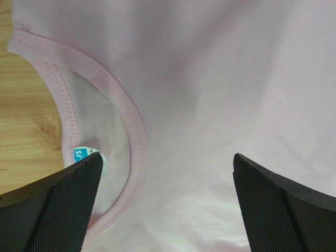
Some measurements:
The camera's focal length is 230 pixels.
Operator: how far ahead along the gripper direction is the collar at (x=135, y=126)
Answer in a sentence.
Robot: To be level with the collar at (x=135, y=126), the gripper must still advance 38mm.
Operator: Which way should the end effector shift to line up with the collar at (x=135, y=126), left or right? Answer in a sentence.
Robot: To center on the collar at (x=135, y=126), the arm must translate left.
